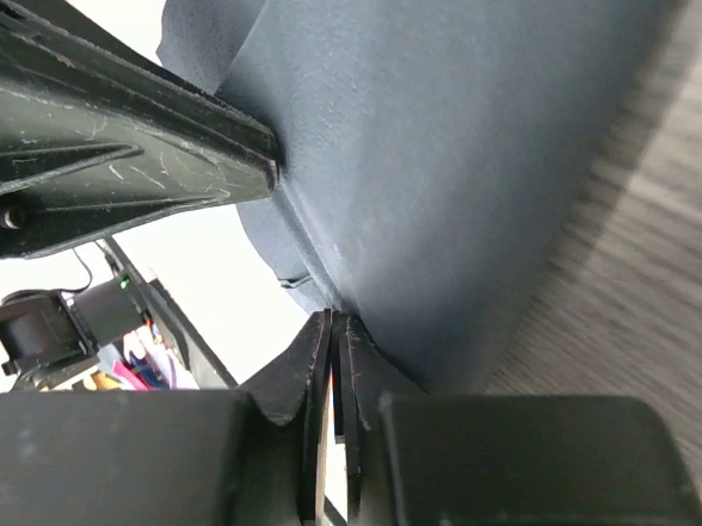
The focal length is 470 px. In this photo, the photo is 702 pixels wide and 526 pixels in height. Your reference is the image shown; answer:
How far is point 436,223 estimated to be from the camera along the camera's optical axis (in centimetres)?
9.9

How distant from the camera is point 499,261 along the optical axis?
0.296 feet

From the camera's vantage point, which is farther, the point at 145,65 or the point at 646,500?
the point at 145,65

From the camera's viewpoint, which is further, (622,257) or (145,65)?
(145,65)

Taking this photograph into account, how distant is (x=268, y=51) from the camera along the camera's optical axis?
0.381ft

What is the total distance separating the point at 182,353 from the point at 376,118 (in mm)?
418

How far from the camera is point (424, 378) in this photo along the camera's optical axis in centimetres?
12.1

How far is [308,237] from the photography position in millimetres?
142

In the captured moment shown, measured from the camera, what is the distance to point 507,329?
9.8cm

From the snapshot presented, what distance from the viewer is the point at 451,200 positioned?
0.306 feet

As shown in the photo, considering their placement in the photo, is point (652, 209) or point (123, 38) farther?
point (123, 38)

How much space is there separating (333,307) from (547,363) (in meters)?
0.069

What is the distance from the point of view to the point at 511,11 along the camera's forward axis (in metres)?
0.067

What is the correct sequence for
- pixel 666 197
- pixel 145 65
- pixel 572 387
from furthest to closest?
pixel 145 65, pixel 572 387, pixel 666 197

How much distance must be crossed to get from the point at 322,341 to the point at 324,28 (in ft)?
0.235

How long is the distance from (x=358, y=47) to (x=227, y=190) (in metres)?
0.055

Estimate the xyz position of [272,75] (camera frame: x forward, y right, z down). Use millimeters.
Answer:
(120, -20, -48)

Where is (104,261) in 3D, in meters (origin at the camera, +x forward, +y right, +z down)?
(0.555, -0.297, -0.001)

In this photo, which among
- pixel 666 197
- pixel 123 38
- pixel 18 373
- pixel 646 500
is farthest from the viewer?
pixel 18 373

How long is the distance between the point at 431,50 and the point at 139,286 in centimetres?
46.3

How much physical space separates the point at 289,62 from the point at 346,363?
7.2 centimetres

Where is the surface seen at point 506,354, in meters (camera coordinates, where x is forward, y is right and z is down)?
(0.102, 0.034, 0.020)

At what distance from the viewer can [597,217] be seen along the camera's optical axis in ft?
0.237
